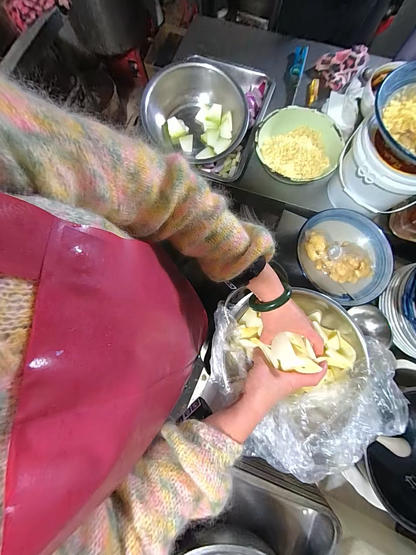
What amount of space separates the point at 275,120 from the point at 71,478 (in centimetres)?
80.5

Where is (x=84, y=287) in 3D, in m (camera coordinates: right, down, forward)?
(-0.092, 0.008, 0.166)

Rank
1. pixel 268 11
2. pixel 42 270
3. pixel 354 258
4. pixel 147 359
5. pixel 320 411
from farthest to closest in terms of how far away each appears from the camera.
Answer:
pixel 268 11 → pixel 354 258 → pixel 320 411 → pixel 147 359 → pixel 42 270

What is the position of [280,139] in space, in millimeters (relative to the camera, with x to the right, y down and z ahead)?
(205, -388, 622)

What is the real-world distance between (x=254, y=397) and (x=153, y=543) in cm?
19.0

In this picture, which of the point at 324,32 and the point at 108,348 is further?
the point at 324,32

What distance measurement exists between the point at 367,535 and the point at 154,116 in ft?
3.436

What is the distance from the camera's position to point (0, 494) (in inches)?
5.07

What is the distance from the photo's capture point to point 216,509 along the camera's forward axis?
10.79 inches

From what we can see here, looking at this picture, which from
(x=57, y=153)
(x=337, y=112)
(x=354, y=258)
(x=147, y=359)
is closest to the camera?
(x=57, y=153)

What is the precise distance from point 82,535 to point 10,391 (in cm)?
19.7

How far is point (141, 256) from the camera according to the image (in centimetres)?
23.4

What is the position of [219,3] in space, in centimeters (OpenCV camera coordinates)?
(8.0, -193.3, 156.1)

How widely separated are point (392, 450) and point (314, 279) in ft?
1.357

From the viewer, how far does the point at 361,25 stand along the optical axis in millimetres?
755

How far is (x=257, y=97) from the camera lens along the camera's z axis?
0.683m

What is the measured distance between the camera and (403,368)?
499mm

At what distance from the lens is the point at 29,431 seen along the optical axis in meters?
0.138

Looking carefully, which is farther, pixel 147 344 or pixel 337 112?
pixel 337 112

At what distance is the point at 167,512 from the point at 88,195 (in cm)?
35.5

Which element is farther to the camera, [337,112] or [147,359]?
[337,112]

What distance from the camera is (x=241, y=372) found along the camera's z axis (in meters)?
0.405

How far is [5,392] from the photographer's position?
13.3 cm
